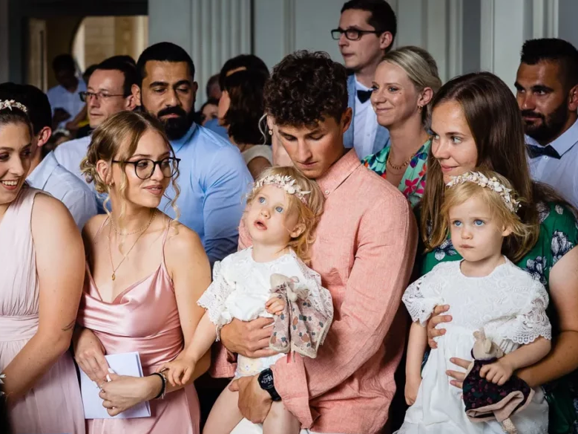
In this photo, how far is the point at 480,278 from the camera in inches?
104

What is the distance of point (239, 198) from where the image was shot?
3842 mm

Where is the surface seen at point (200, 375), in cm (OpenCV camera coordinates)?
(-31, 55, 308)

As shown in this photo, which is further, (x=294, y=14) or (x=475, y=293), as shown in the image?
(x=294, y=14)

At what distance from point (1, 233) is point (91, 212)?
0.77 metres

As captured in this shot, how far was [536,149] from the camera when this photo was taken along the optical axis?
12.8 feet

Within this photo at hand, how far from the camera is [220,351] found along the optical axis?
2.99 m

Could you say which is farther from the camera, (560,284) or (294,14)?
(294,14)

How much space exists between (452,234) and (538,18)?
2.30m

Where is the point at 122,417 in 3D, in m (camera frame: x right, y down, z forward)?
(-0.54, 0.65, 2.86)

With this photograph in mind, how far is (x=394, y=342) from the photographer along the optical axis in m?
2.89

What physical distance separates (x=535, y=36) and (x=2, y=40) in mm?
3994

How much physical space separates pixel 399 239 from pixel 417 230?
0.14m

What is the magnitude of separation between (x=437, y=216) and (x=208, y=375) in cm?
115

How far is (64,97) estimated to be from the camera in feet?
34.9

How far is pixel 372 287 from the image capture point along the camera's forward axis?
266 cm

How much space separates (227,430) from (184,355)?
0.94ft

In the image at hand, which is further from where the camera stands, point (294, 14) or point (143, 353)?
point (294, 14)

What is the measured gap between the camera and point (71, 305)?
110 inches

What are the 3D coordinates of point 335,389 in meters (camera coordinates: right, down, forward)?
(0.14, 0.53, 2.74)

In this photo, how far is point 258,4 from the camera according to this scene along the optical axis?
7.63m
